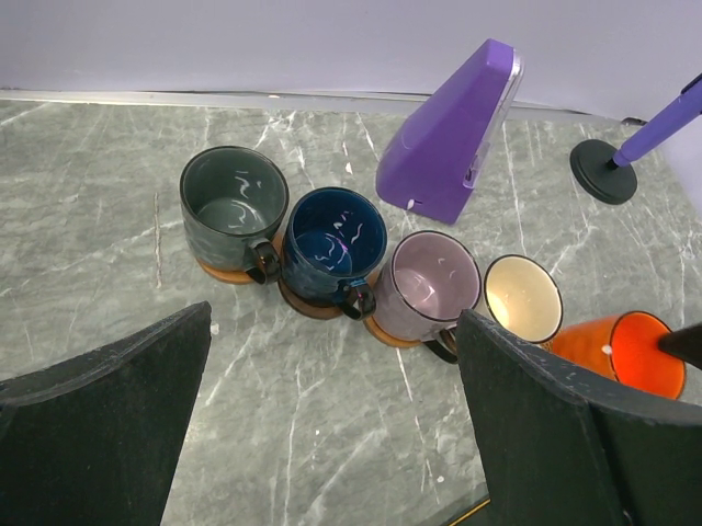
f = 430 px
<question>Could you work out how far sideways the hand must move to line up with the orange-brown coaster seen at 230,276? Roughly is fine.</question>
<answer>113 millimetres left</answer>
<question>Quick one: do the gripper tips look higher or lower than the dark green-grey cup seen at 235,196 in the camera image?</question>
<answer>lower</answer>
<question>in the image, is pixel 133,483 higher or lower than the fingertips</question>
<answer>lower</answer>
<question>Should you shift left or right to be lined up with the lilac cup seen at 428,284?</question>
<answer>right</answer>
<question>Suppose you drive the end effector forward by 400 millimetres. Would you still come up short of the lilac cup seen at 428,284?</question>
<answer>no</answer>
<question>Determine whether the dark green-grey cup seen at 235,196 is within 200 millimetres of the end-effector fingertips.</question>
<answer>no</answer>
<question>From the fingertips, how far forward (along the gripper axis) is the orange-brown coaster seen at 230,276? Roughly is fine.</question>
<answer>177 millimetres</answer>
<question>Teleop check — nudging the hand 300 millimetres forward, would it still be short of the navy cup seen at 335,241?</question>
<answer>no</answer>
